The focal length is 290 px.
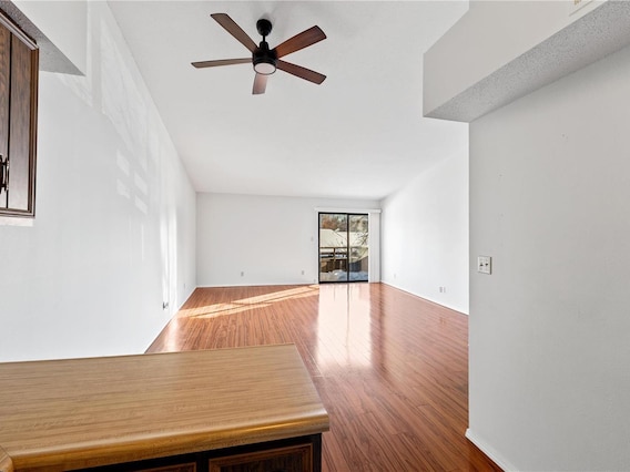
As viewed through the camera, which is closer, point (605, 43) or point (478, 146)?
point (605, 43)

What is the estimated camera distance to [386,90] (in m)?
3.17

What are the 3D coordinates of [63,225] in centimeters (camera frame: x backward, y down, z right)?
(-164, -6, -139)

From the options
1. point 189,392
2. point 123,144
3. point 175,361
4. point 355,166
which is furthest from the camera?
point 355,166

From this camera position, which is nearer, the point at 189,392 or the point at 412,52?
the point at 189,392

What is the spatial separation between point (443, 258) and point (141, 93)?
5147 millimetres

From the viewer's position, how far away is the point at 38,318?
1.42 meters

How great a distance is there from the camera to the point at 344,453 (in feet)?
5.65

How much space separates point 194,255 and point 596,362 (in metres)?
6.91

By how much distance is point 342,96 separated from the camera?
333 cm

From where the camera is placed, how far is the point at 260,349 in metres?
1.21

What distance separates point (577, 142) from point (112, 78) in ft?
9.91

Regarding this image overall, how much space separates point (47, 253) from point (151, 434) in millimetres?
1313

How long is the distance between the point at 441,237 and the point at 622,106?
4512 mm

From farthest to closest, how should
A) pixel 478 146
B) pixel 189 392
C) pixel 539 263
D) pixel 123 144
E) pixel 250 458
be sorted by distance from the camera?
pixel 123 144 → pixel 478 146 → pixel 539 263 → pixel 189 392 → pixel 250 458

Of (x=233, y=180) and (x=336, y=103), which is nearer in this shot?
(x=336, y=103)

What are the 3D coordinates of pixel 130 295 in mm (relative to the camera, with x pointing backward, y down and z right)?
(-2614, 525, -1633)

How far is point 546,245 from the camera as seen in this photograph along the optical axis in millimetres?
1419

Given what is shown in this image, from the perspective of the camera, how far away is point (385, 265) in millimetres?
7893

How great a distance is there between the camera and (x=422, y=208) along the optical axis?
6106mm

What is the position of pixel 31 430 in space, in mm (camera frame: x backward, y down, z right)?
(-695, 455, -662)

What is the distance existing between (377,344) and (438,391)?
1.10 m

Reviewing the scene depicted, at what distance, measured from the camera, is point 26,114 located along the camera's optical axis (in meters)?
1.00
